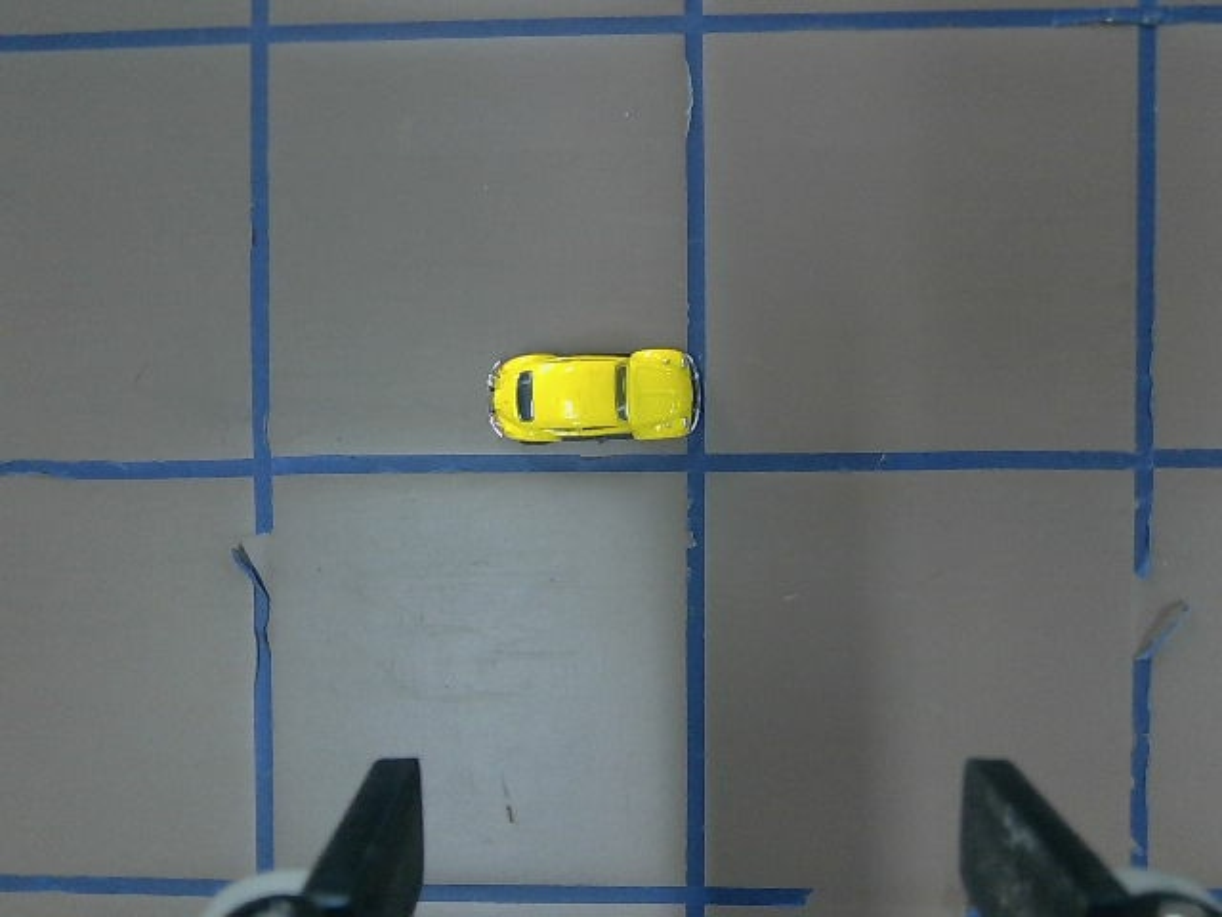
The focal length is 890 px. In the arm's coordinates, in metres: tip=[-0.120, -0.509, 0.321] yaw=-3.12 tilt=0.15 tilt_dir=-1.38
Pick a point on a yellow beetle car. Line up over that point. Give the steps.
Yellow beetle car: pixel (545, 396)
Where the gripper would land: (660, 586)
Offset right in the picture ~ -0.057 m
Offset up in the picture ~ 0.101 m
Picture right, in the arm's axes = (cos(yaw), sin(yaw)) = (cos(-3.12), sin(-3.12)) = (-1.000, -0.022)
Picture up, in the arm's axes = (-sin(yaw), cos(yaw)) = (0.022, -1.000)
Move = offset right * picture right + offset up * picture up = -0.057 * (-1.000, -0.022) + 0.101 * (0.022, -1.000) = (0.059, -0.100) m
Goal = tip + move = (-0.120, -0.509) + (0.059, -0.100) = (-0.061, -0.609) m
Distance to move = sqrt(0.059**2 + (-0.100)**2) = 0.116 m
Lined up to begin with (within 0.02 m)? 0.116 >= 0.02, so no
